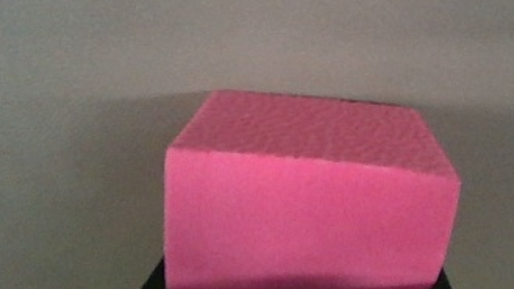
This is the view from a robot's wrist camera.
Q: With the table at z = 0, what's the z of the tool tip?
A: 23 millimeters
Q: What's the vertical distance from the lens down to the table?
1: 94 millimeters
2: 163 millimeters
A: 2
